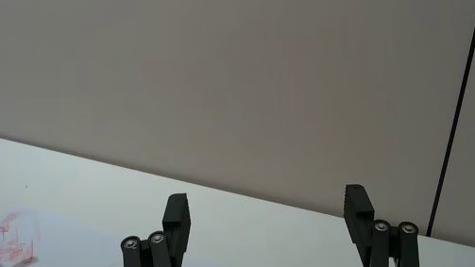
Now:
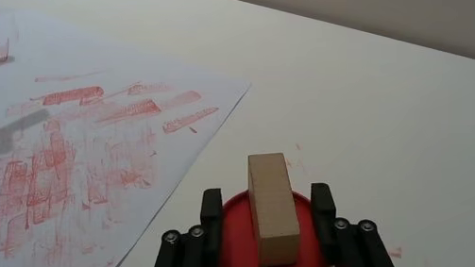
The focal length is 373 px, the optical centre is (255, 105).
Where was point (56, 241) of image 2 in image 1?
out of view
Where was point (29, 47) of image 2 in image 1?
[50, 246]
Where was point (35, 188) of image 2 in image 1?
out of view
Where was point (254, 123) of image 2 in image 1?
out of view
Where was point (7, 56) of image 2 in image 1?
[31, 256]
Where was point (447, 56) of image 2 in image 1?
hidden
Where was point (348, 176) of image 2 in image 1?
out of view
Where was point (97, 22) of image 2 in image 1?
[104, 217]
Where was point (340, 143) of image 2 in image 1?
out of view
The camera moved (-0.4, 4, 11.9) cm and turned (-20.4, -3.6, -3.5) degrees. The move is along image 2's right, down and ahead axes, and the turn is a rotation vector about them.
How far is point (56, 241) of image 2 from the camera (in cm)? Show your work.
Match in image 1: out of view, so can't triangulate
Depth by eye: about 19.8 cm
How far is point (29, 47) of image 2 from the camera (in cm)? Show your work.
Match in image 1: (50, 246)
Lens distortion: small
With the camera's turn undone = (50, 246) rotated by (20.4, 3.6, 3.5) degrees = (87, 94)
Shift in x = 87 - 29 = 58 px
Pixels from centre = 87 - 255 = -168 px
Depth = (focal length * move right - pixels from centre * move ahead) / shift = (373 * (-0.4) - (-168) * 11.9) / 58 = (-149.2 - (-1999.2)) / 58 = 1850 / 58 = 31.9 cm
